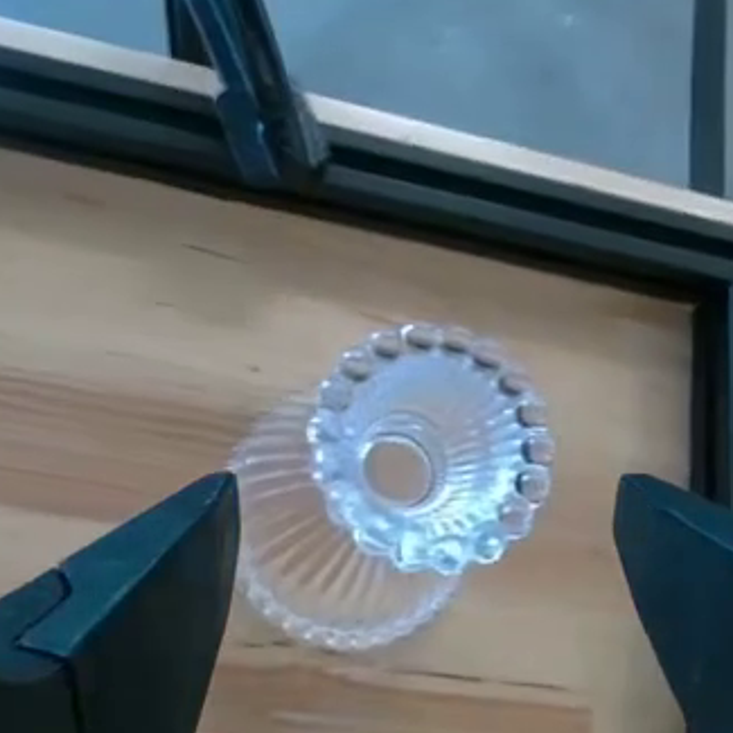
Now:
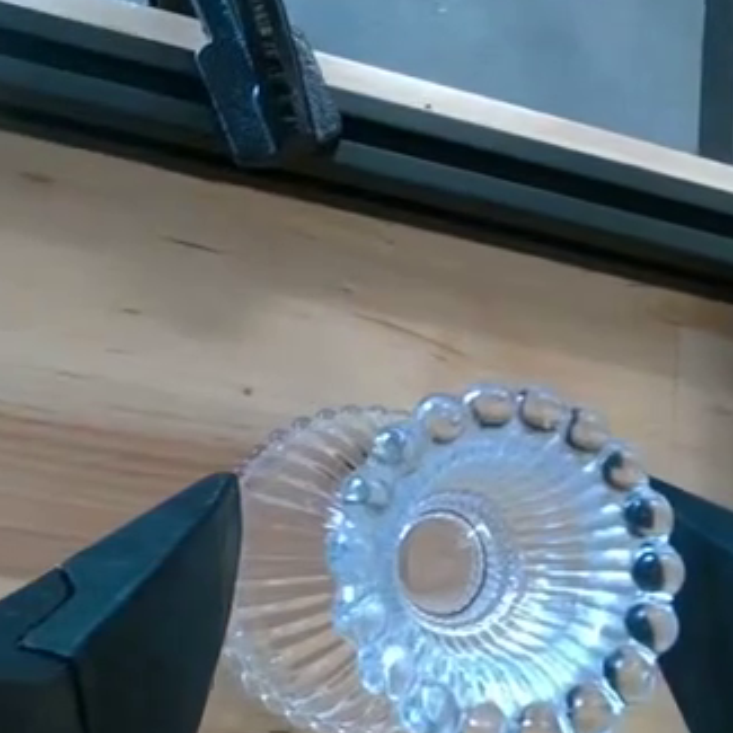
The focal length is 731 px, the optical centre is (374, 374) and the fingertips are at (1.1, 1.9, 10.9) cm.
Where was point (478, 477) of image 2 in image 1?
[425, 397]
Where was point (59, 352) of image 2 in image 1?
[103, 337]
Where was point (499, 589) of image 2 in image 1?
[441, 480]
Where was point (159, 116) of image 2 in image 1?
[176, 146]
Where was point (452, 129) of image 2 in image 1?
[427, 157]
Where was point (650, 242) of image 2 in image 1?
[592, 247]
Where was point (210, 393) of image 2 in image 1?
[226, 370]
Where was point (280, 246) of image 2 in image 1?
[284, 253]
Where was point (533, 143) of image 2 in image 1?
[496, 168]
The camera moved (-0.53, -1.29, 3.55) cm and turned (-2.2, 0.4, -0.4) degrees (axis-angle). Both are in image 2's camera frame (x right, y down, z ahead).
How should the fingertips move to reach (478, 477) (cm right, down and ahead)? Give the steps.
Match in image 1: (425, 397)
Lens distortion: small
With the camera's turn undone = (425, 397) rotated by (2.2, -0.4, 0.4) degrees = (420, 369)
Disparity in y = 369 - 477 = -108 px
Pixels from centre = 369 - 374 = -5 px
Depth = (focal length × move down - pixels from centre × move ahead) / disparity = (731 × (-1.29) - (-5) × 3.55) / (-108) = (-942.99 - (-17.75)) / (-108) = -925.24 / (-108) = 8.6 cm
Right of the camera = (x - centre x) × depth / focal length = (478 - 374) × 8.6 / 731 = 1.2 cm
Down from the camera = (y - centre y) × depth / focal length = (477 - 374) × 8.6 / 731 = 1.2 cm
Offset = (right, down, depth) - fingertips = (1.2, 1.2, 8.6) - (1.1, 1.9, 10.9) = (0.1, -0.7, -2.3) cm
Between the fingers? maybe
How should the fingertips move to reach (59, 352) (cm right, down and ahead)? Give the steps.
Match in image 1: (103, 337)
Lens distortion: small
With the camera's turn undone = (103, 337) rotated by (2.2, -0.4, 0.4) degrees = (97, 307)
Disparity in y = 307 - 352 = -45 px
Pixels from centre = 307 - 374 = -67 px
Depth = (focal length × move down - pixels from centre × move ahead) / disparity = (731 × (-1.29) - (-67) × 3.55) / (-45) = (-942.99 - (-237.85)) / (-45) = -705.14 / (-45) = 15.7 cm
Right of the camera = (x - centre x) × depth / focal length = (59 - 374) × 15.7 / 731 = -6.8 cm
Down from the camera = (y - centre y) × depth / focal length = (352 - 374) × 15.7 / 731 = -0.5 cm
Offset = (right, down, depth) - fingertips = (-6.8, -0.5, 15.7) - (1.1, 1.9, 10.9) = (-7.9, -2.4, 4.8) cm
Between the fingers? no
